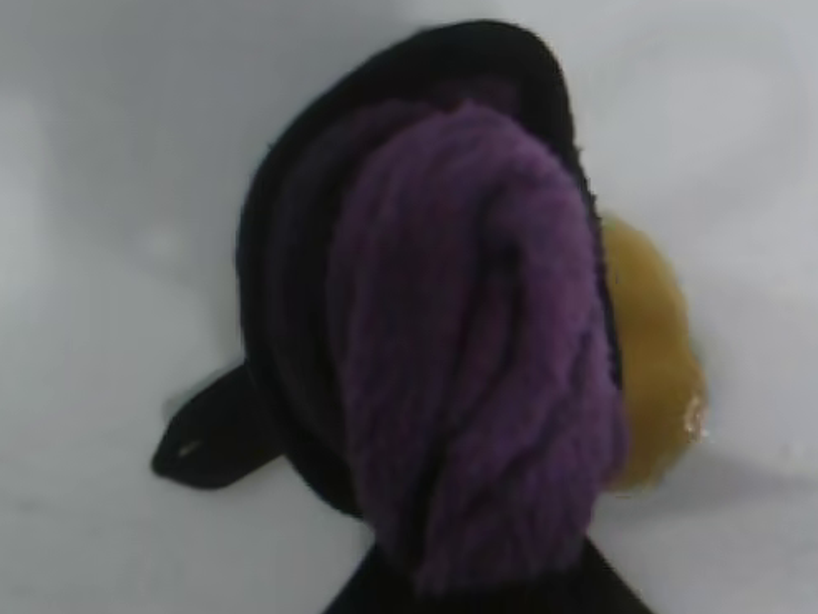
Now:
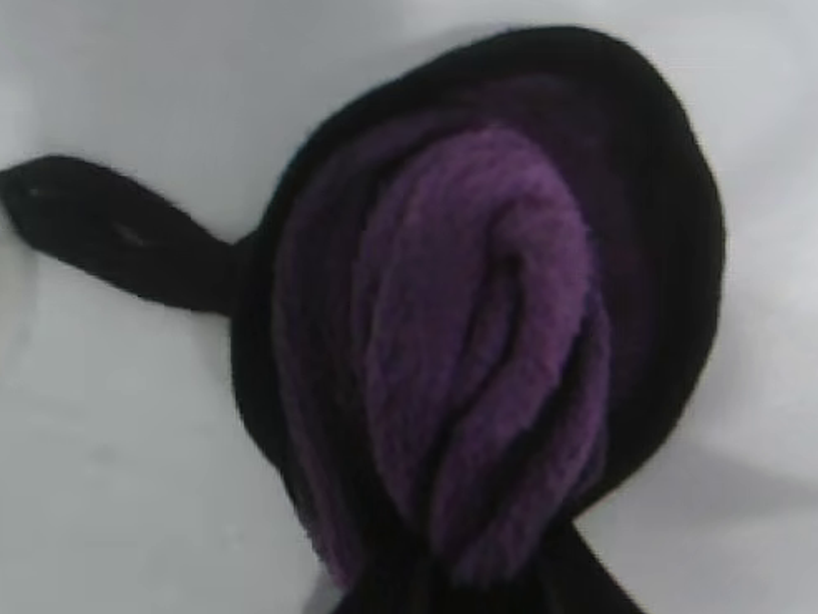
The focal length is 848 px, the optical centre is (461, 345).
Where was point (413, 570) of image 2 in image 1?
on the gripper
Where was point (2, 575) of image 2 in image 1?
out of view
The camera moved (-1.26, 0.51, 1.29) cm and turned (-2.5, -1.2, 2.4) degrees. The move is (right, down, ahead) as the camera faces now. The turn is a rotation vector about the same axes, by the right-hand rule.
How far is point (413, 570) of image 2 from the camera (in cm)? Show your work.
Match in image 1: it moves with the camera, so can't triangulate
Depth ≈ 9.6 cm
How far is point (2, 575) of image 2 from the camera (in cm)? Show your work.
Match in image 1: out of view, so can't triangulate
Depth ≈ 16.9 cm
